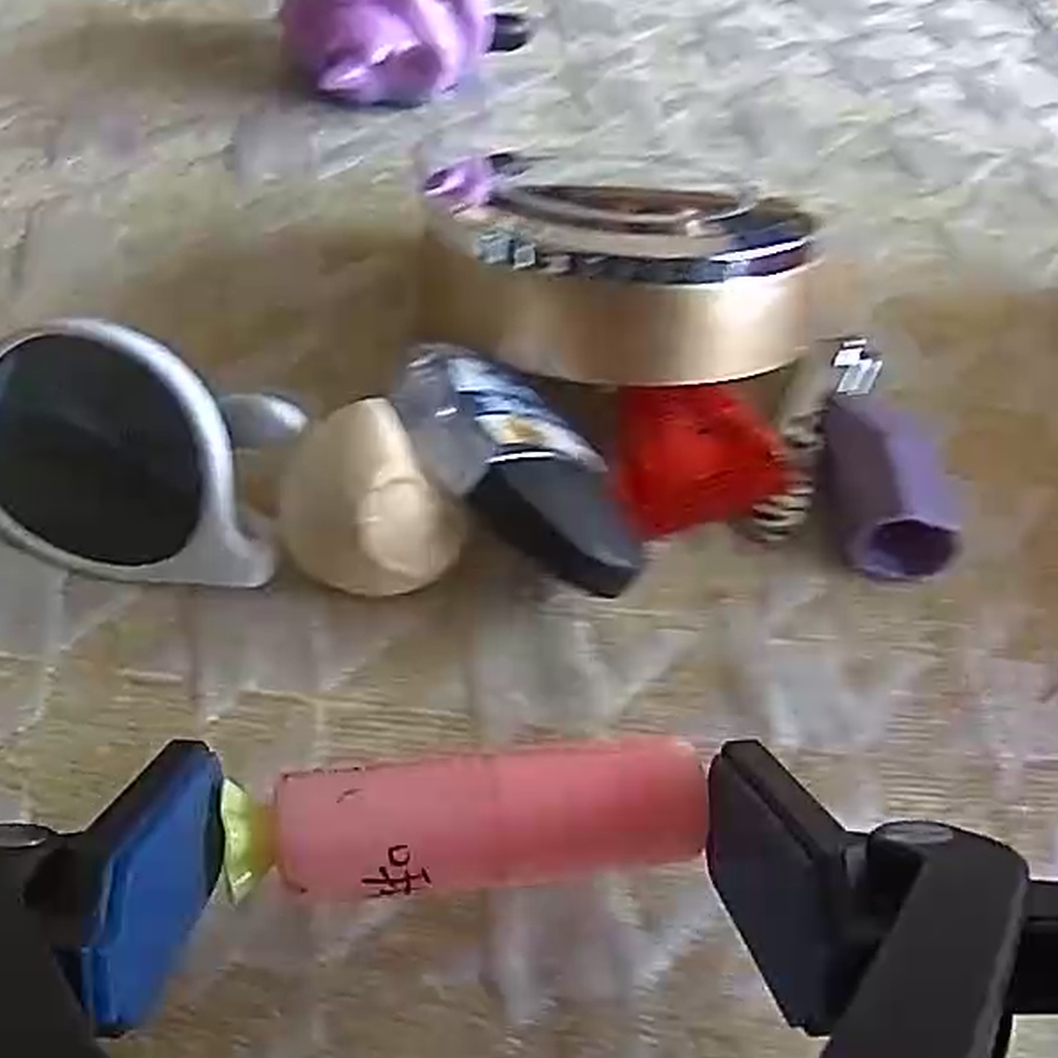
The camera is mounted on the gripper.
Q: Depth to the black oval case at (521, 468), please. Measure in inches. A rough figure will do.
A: Somewhere near 8 inches.
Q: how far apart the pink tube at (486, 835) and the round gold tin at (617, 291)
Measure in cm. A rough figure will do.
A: The distance is about 11 centimeters.
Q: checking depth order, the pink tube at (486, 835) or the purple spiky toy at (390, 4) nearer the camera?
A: The pink tube, by the look of it.
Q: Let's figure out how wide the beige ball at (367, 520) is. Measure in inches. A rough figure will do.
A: roughly 1 inch
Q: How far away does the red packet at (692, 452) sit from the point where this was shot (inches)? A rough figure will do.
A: Its depth is about 9 inches.
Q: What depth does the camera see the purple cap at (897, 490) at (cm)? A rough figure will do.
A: The depth is 23 centimeters.
